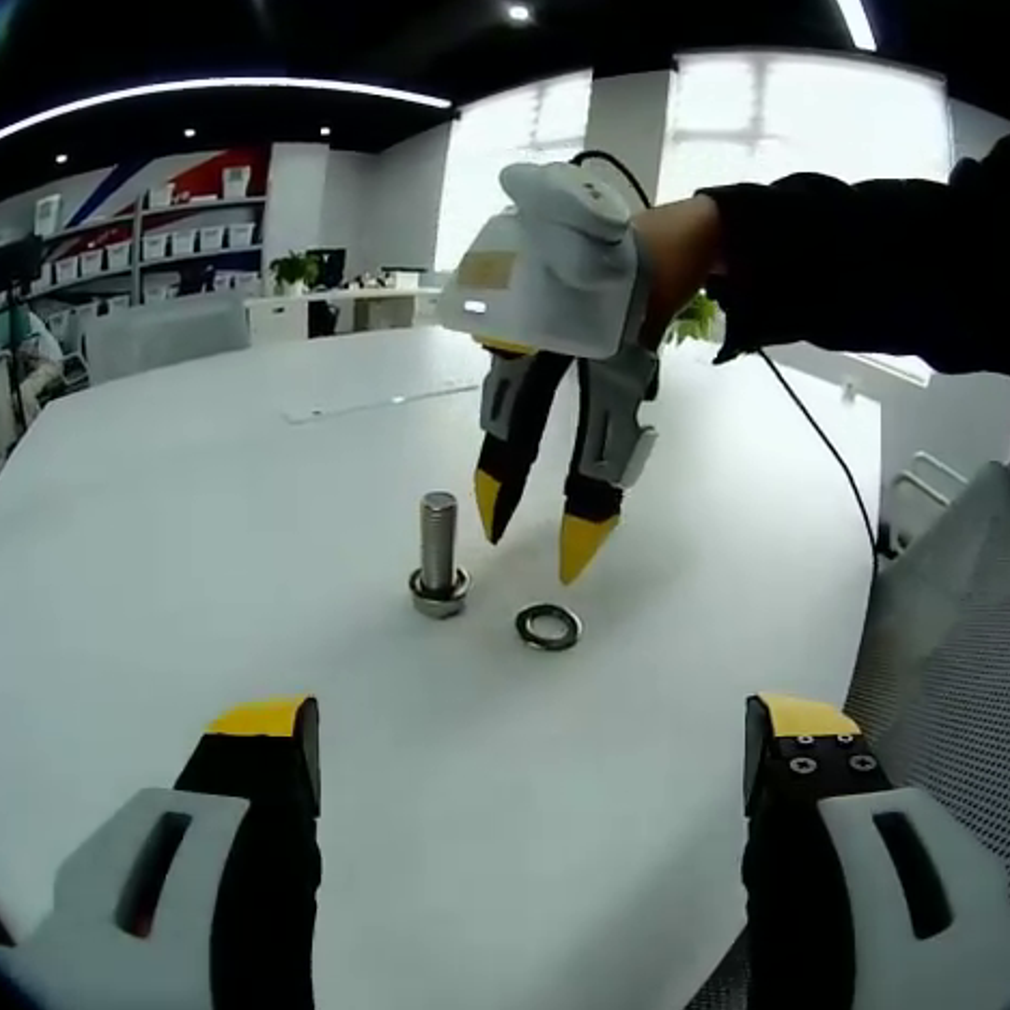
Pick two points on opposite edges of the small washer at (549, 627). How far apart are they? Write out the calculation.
Real size ≈ 3.5 cm
Endpoints: (517, 627), (580, 627)
Size in pixels = 580 − 517 = 63 px
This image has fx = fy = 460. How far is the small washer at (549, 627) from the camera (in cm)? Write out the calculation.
Distance = focal length × real size / size in pixels = 460 × 3.5 / 63 = 25.6 cm
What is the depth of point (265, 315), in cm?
240.3
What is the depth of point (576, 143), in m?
2.678
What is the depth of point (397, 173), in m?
4.336
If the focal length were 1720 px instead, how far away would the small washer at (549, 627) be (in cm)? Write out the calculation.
Distance = focal length × real size / size in pixels = 1720 × 3.5 / 63 = 95.6 cm
